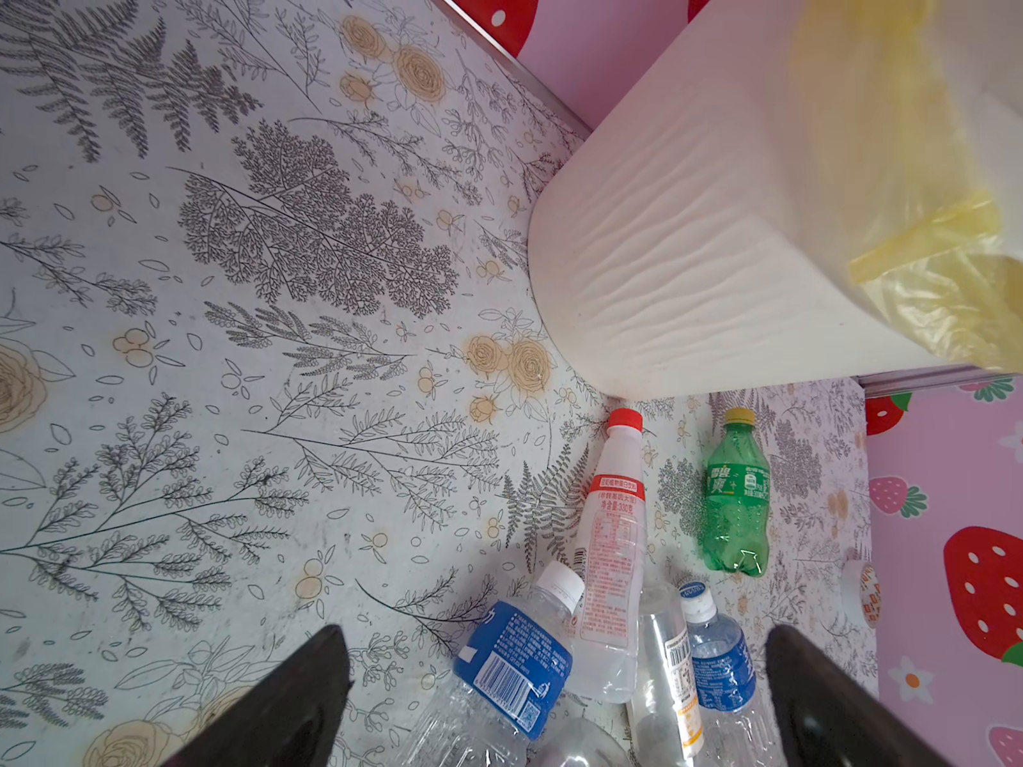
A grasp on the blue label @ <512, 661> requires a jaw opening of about 2.4 inches.
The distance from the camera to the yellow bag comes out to 5.5 inches.
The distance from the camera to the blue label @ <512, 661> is 9.8 inches.
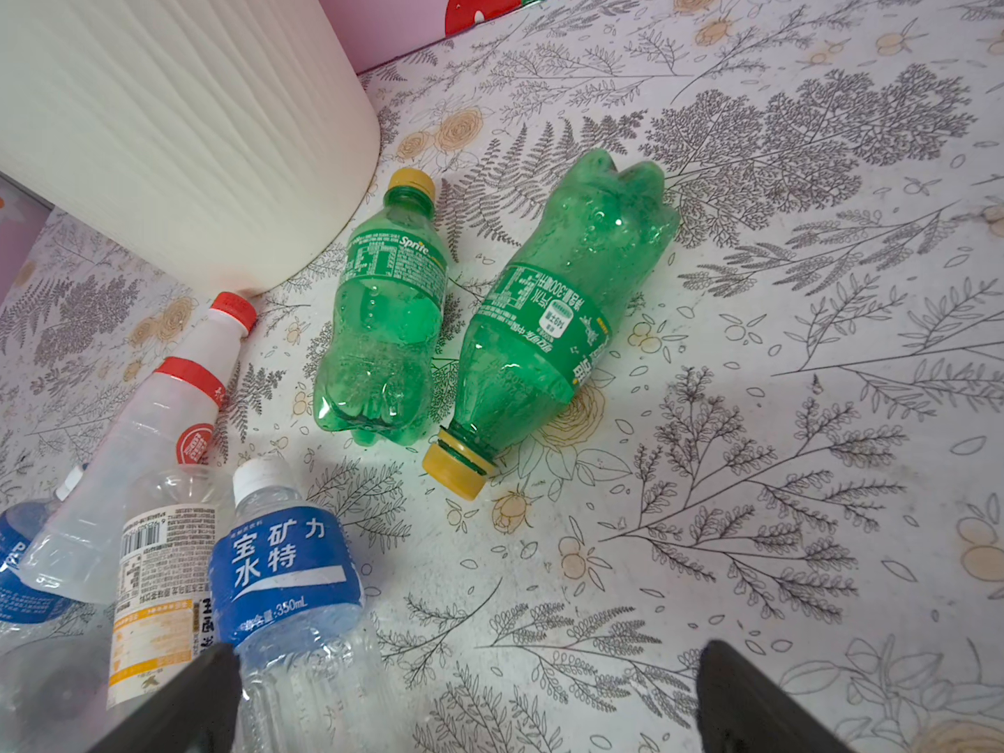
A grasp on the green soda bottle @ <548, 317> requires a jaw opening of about 2.1 inches.
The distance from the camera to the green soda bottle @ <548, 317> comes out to 7.7 inches.
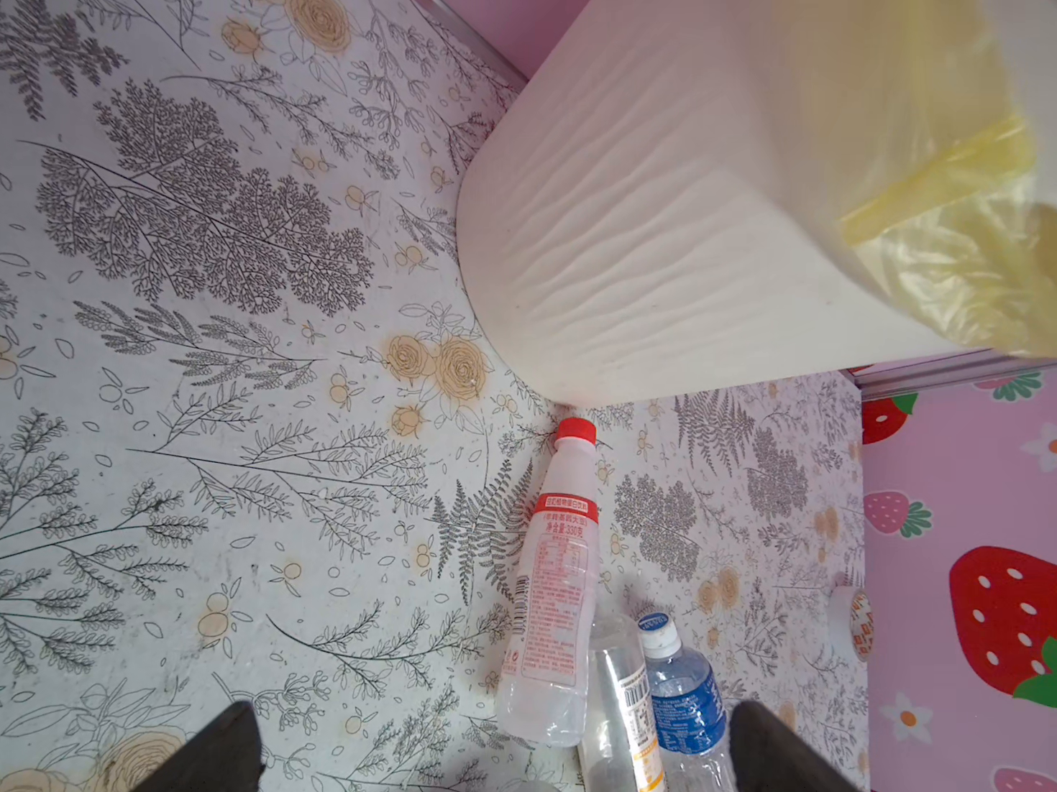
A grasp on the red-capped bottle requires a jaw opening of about 2.0 inches.
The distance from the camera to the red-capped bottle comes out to 11.1 inches.
